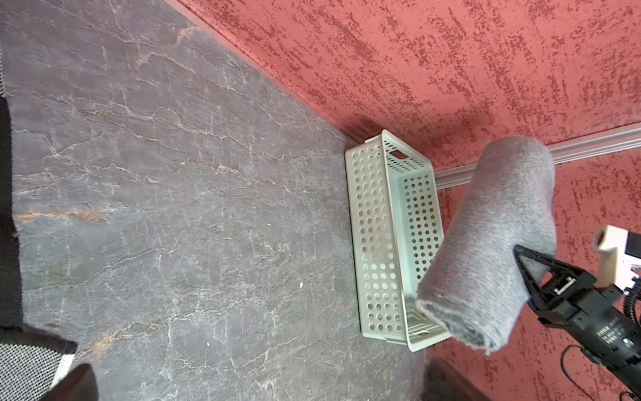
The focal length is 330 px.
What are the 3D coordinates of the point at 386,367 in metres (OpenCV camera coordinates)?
(0.112, 0.280, 0.632)

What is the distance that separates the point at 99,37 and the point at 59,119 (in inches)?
3.65

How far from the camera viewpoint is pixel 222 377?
335 millimetres

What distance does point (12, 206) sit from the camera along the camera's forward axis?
20.7cm

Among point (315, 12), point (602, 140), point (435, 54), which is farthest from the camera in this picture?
point (602, 140)

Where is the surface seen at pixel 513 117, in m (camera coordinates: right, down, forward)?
(0.345, -0.145, 0.677)

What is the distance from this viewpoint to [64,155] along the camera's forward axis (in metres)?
0.239

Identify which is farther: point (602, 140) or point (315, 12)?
point (602, 140)

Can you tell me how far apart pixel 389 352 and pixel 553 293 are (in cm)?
28.3

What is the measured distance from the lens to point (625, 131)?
0.739 meters

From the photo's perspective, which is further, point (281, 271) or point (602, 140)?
point (602, 140)

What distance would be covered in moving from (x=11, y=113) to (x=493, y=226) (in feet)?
1.844

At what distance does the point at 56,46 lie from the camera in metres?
0.246

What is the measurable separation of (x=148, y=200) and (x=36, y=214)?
93mm

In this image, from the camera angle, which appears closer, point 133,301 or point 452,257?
point 133,301

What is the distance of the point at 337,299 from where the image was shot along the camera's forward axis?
0.540 metres

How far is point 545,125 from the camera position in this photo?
711 mm

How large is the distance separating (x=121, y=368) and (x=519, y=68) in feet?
2.047

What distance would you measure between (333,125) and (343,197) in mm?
129

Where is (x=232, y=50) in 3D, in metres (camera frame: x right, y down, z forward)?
(-0.122, -0.194, 0.435)

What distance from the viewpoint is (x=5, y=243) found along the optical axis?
19.1 cm

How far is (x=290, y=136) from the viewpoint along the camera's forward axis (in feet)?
1.679

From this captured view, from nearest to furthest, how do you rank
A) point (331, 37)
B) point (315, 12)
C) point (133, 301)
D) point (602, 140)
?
point (133, 301) < point (315, 12) < point (331, 37) < point (602, 140)
